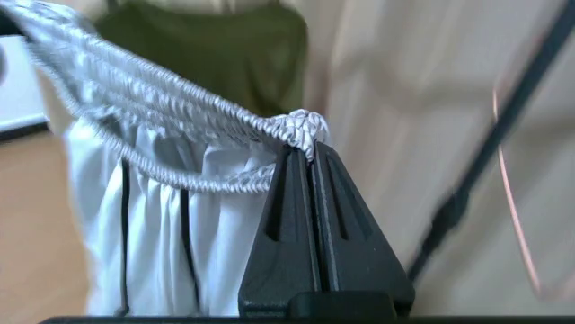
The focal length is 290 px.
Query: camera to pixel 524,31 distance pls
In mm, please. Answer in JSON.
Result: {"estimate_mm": 440}
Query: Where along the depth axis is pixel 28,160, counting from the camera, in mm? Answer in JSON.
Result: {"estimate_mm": 1370}
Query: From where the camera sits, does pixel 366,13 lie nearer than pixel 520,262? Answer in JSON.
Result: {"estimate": true}
